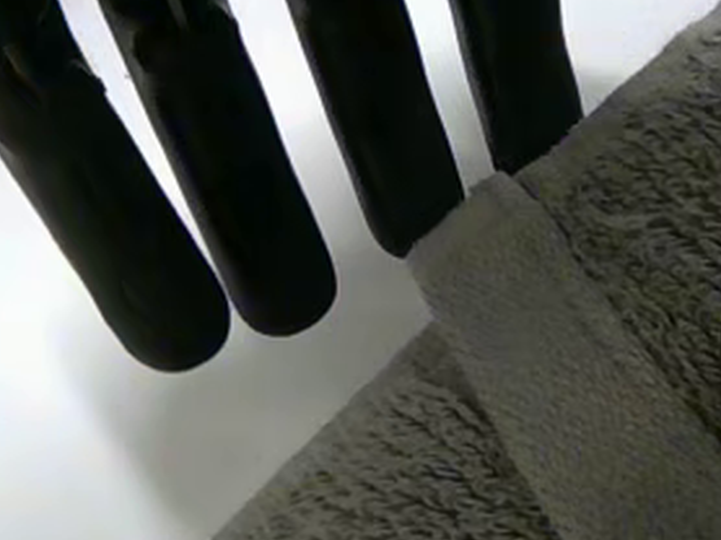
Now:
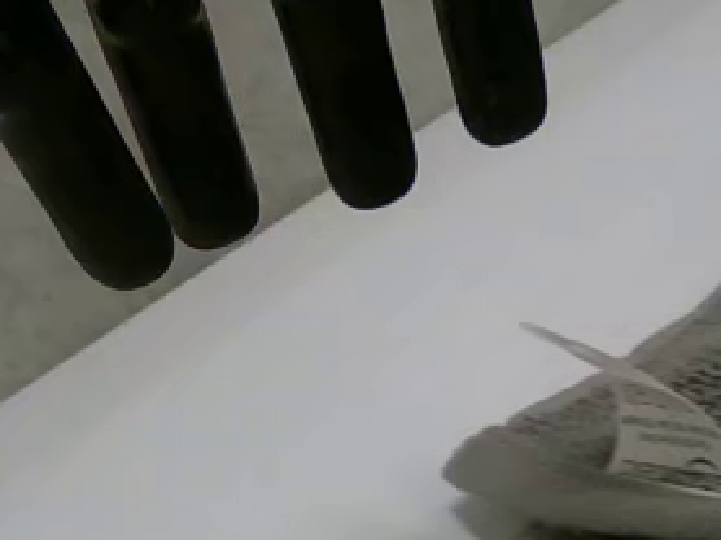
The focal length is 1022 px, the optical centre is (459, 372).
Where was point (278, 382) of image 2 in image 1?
out of view
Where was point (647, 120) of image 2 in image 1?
out of view
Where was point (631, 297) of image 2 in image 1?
out of view
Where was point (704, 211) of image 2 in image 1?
out of view
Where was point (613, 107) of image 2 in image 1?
out of view
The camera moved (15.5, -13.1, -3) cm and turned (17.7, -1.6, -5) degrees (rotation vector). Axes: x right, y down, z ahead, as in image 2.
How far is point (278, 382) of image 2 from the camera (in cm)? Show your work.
In image 1: out of view, so can't triangulate
Depth ≈ 42.9 cm
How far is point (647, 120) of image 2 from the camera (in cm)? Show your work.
In image 1: out of view, so can't triangulate
Depth ≈ 50.0 cm
